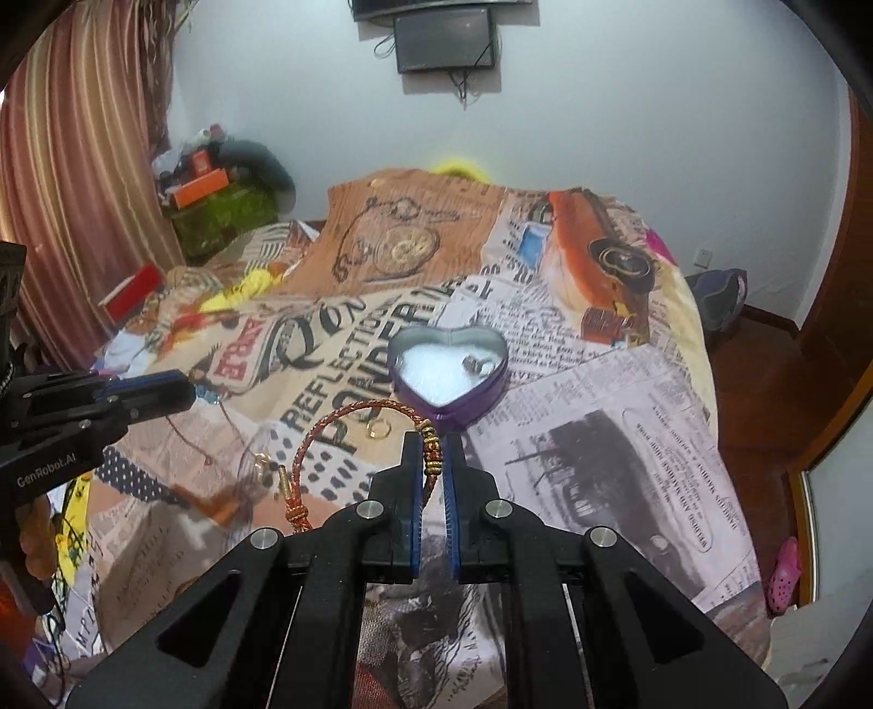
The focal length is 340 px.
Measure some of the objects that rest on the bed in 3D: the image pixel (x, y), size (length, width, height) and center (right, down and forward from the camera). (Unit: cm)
purple heart-shaped box: [452, 378], [10.0, 9.4, 2.8], [1.2, 1.5, 27.6] cm

